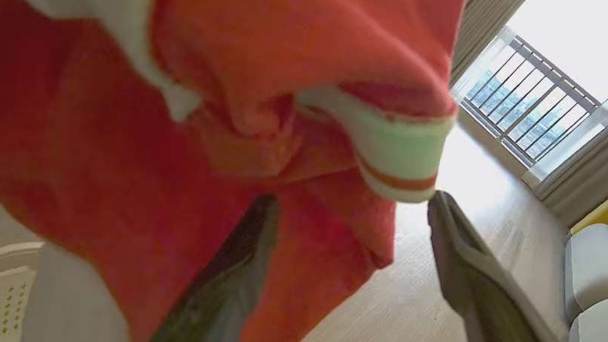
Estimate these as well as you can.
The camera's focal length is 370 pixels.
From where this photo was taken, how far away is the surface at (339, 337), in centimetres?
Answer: 82.4 cm.
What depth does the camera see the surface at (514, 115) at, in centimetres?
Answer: 331.3 cm.
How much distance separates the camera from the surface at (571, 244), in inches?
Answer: 85.9 in.
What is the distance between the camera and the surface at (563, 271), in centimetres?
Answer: 200.2 cm.
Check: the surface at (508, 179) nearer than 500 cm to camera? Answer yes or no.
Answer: Yes.
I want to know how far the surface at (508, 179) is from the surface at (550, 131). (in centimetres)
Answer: 72.1 cm.
